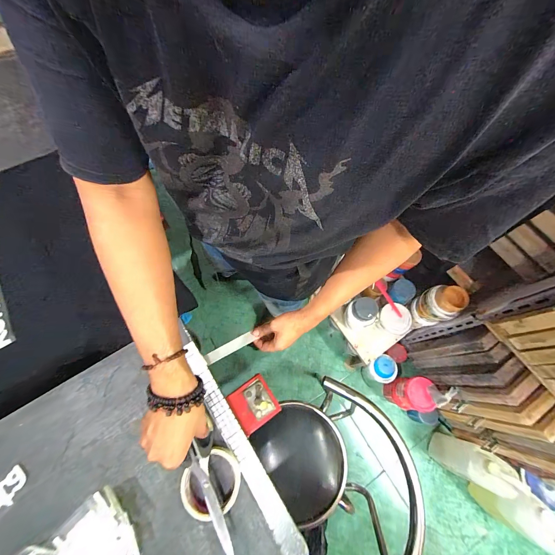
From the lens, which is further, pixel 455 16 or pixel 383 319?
pixel 383 319

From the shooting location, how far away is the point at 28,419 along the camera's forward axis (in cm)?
45.1

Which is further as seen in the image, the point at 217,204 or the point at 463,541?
the point at 463,541

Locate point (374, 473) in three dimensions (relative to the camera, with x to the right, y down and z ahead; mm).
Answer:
(448, 905, 1193)

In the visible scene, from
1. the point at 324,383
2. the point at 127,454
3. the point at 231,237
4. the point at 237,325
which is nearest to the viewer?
the point at 231,237

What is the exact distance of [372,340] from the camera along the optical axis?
1.121 m

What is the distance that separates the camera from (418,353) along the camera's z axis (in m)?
1.222

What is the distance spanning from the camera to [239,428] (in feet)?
1.489

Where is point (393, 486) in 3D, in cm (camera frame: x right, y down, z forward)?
(51.7, 92.8, 114.8)

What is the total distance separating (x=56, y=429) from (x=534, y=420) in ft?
3.968

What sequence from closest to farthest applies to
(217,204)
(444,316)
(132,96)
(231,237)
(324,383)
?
1. (132,96)
2. (217,204)
3. (231,237)
4. (324,383)
5. (444,316)

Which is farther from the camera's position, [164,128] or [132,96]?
[164,128]

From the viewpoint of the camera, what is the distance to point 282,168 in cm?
20.7

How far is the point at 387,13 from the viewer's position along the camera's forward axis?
119 mm

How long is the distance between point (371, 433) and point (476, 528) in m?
0.549

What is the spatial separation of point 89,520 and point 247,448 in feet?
0.832

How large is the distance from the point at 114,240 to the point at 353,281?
1.140 feet

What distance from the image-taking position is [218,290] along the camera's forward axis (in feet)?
4.532

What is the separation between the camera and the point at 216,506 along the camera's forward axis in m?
0.389

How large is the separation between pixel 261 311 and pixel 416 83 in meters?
1.362

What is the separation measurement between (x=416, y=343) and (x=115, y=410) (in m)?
1.294

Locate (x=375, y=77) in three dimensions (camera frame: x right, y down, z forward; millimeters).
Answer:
(53, -108, 139)

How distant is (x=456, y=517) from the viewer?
43.97 inches
